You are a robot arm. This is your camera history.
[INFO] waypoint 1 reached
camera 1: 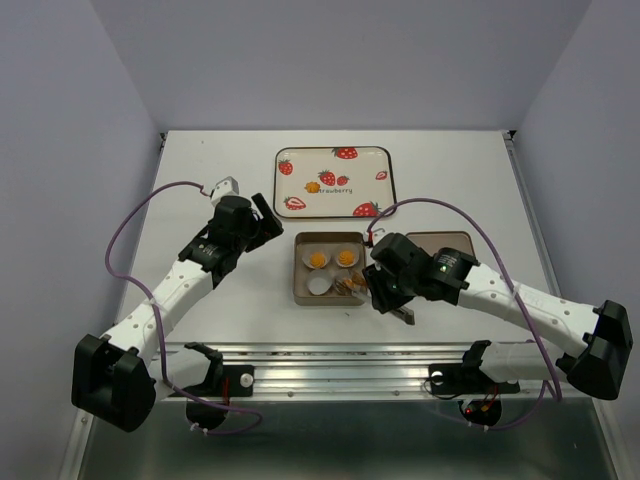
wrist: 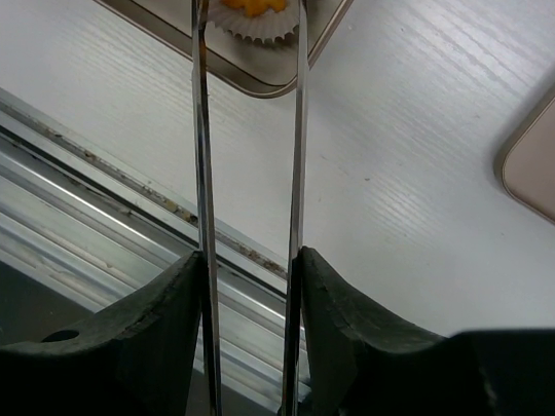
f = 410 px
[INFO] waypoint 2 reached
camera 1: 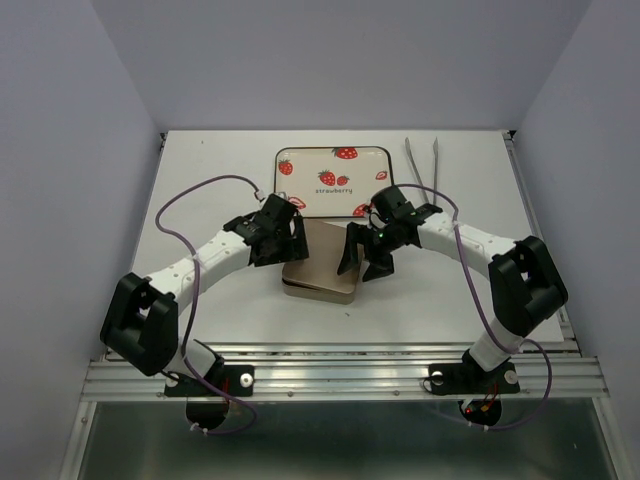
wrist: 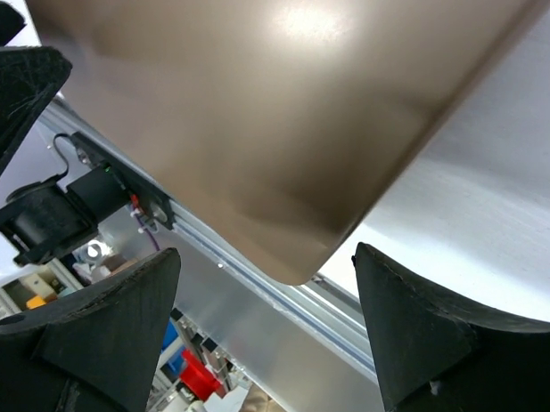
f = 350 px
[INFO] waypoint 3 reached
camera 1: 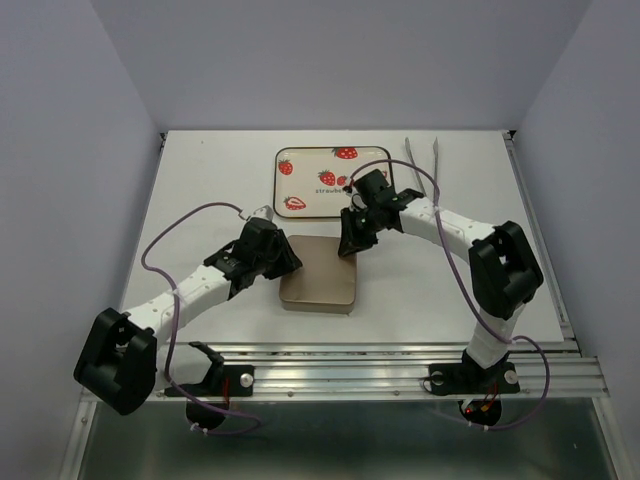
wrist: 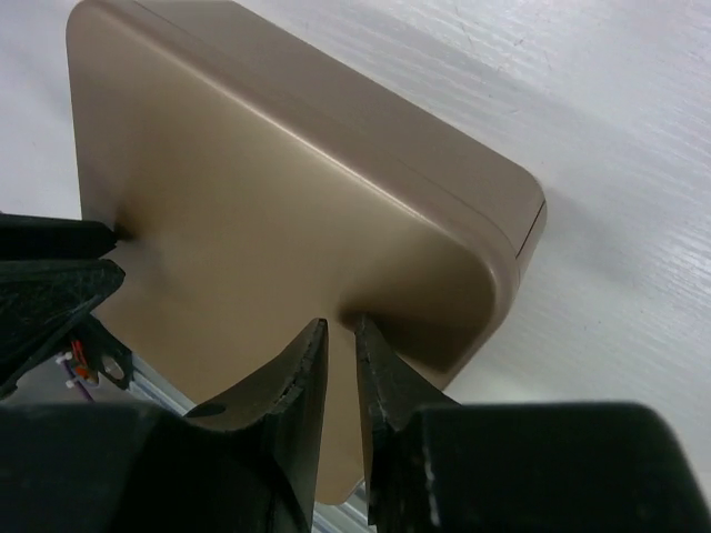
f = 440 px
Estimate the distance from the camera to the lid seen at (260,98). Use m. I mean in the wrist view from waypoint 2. Maybe 0.12 metres.
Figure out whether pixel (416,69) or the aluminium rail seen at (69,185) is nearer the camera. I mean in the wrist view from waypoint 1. Pixel (416,69), it seems.
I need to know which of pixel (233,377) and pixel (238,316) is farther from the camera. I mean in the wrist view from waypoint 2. I'd go with pixel (233,377).
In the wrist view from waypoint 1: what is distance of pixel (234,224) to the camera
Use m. Its depth is about 0.28 metres.
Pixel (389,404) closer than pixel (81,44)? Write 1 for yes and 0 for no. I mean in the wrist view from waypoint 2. 1
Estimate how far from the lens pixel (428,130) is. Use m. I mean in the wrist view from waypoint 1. Close to 0.24 metres.
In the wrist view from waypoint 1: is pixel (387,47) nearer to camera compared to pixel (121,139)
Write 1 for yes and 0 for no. 1
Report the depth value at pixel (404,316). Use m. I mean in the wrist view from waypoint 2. About 0.09 metres from the camera.
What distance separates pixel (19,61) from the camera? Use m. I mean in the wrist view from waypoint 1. Around 0.25 metres.
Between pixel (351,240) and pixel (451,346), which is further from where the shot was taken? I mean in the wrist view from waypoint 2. Pixel (351,240) is deeper.
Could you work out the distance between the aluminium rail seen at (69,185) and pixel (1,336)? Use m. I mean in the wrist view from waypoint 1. ~0.16 metres
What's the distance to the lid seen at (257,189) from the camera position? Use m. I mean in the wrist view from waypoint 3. Its depth is about 0.15 metres.
